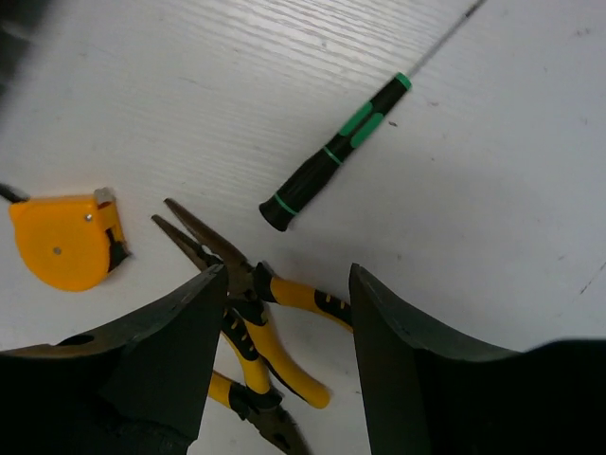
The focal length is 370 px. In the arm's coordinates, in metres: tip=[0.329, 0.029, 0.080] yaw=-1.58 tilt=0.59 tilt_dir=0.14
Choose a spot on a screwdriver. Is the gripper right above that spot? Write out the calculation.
Screwdriver: at (278, 210)
Going straight down, the gripper lands at: (303, 227)
Error right in the image ~ -0.012 m
Error up in the image ~ 0.013 m
Image right, in the arm's axes = (cos(yaw), sin(yaw)) = (cos(-1.58), sin(-1.58)) = (-0.009, -1.000)
Image up, in the arm's axes = (-sin(yaw), cos(yaw)) = (1.000, -0.009)
Move = error right * image right + error up * image up = -0.012 * (-0.009, -1.000) + 0.013 * (1.000, -0.009) = (0.013, 0.012) m
Target = tip + move = (0.329, 0.029) + (0.013, 0.012) = (0.342, 0.041) m
Distance to move = sqrt(0.013**2 + 0.012**2) = 0.018 m
Lined up (within 0.02 m)? 0.018 < 0.02, so yes
